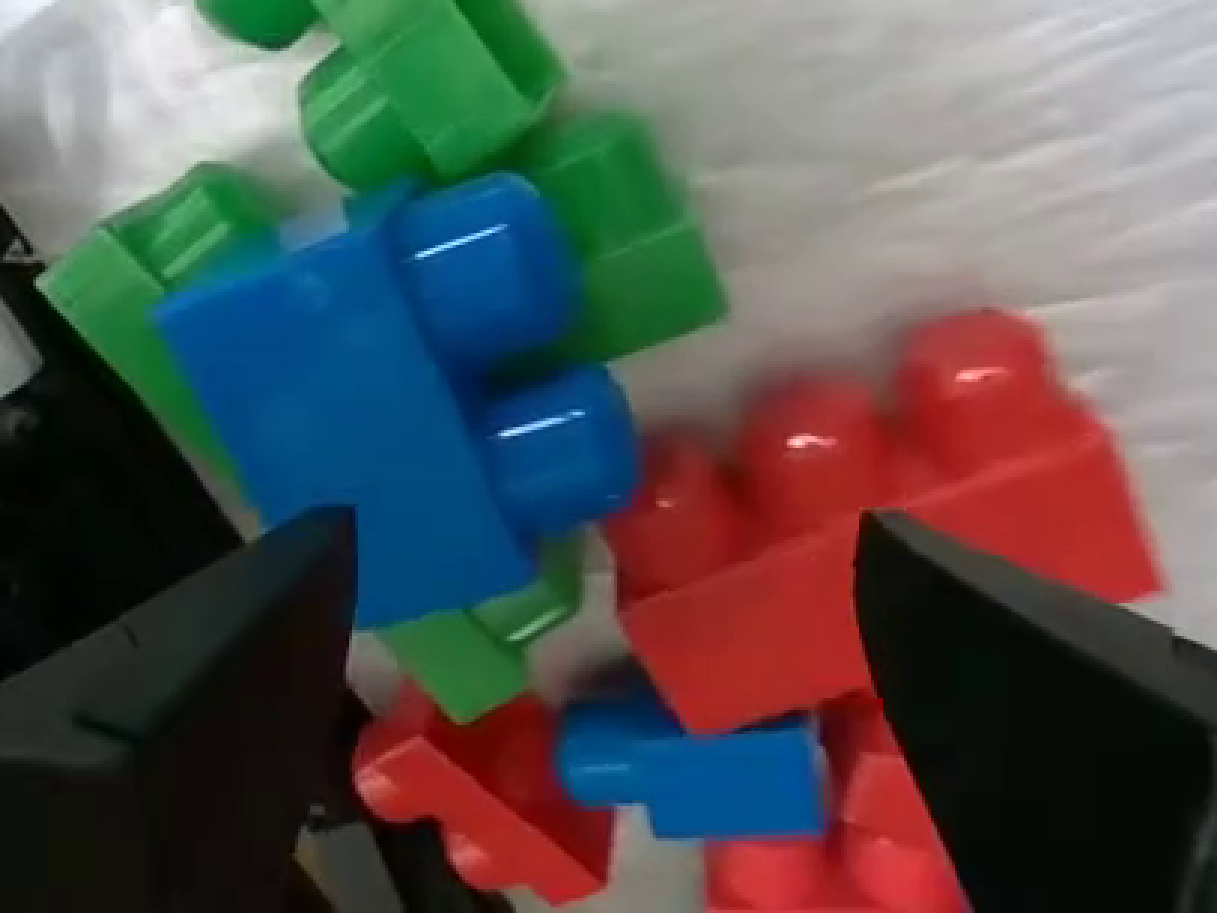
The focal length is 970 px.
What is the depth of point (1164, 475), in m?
0.198
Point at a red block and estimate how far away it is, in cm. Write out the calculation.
Pixel: (466, 777)
Opposite edges: (450, 854), (553, 715)
Size in the image = sqrt((553 - 450)**2 + (854 - 715)**2) = 173 px
True size ~ 4.1 cm
Distance from the camera = focal length * true size / size in the image = 970 * 4.1 / 173 = 23.0 cm
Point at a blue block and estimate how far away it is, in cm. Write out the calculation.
Pixel: (341, 344)
Opposite edges: (249, 491), (576, 311)
Size in the image = sqrt((576 - 249)**2 + (491 - 311)**2) = 373 px
True size ~ 6.0 cm
Distance from the camera = focal length * true size / size in the image = 970 * 6.0 / 373 = 15.6 cm
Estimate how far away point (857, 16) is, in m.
0.168
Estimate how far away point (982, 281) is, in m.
0.186
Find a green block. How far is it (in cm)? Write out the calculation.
Pixel: (460, 648)
Opposite edges: (415, 681), (581, 598)
Size in the image = sqrt((581 - 415)**2 + (681 - 598)**2) = 186 px
True size ~ 3.9 cm
Distance from the camera = focal length * true size / size in the image = 970 * 3.9 / 186 = 20.3 cm
